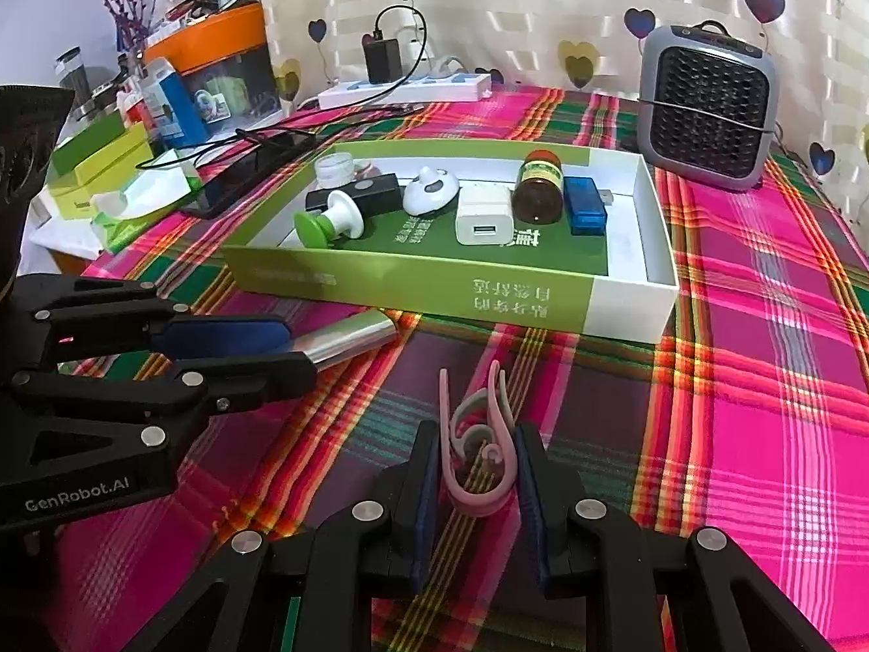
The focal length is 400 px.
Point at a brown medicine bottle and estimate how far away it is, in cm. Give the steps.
Location: (539, 185)
Endpoints: (515, 186), (562, 186)
Apparent size = 562 - 515 = 47 px
Actual size ≈ 2.7 cm
Depth = focal length × actual size / apparent size = 400 × 2.7 / 47 = 23.0 cm
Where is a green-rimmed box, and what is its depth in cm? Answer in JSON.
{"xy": [629, 303], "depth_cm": 15.9}
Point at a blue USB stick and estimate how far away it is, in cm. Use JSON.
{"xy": [586, 208], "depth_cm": 22.5}
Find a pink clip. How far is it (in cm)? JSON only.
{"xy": [495, 435], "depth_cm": 11.5}
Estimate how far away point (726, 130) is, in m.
0.239
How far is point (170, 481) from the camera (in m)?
0.076
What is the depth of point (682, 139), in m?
0.263
